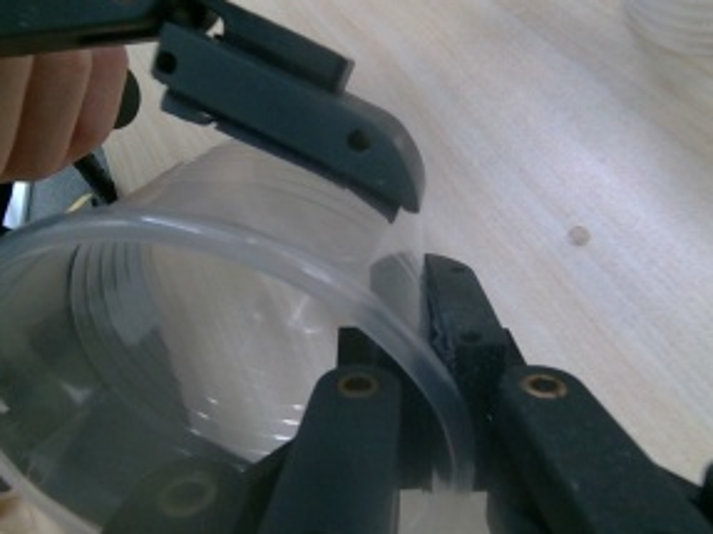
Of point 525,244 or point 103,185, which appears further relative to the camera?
point 103,185

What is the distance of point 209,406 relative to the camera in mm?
162

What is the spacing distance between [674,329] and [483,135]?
0.289 feet

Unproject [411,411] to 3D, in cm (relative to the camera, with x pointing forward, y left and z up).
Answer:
(8.1, -0.8, -2.2)

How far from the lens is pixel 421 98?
0.206 metres

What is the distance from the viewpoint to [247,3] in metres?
0.285

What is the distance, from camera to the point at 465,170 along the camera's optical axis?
0.186 m

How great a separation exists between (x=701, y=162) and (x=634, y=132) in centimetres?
2.1

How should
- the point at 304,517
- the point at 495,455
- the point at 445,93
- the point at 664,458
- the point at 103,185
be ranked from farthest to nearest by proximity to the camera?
the point at 103,185, the point at 445,93, the point at 664,458, the point at 495,455, the point at 304,517

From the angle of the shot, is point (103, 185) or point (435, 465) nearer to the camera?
point (435, 465)

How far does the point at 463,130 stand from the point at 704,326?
10.0 cm

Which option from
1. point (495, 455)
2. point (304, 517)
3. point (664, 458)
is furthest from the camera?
point (664, 458)

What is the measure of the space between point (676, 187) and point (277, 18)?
203 millimetres

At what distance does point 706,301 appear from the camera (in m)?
0.137

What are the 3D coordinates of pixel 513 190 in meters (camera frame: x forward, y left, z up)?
(0.175, -0.051, 0.025)

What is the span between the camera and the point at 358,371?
0.243ft

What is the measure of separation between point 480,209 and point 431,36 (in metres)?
0.083

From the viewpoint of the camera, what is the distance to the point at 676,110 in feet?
0.516

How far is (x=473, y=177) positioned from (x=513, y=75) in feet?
0.133

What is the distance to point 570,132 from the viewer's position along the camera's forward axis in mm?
172

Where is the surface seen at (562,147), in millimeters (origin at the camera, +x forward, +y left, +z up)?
(171, -66, 38)

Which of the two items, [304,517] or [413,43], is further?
[413,43]

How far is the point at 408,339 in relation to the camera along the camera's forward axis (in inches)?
3.15
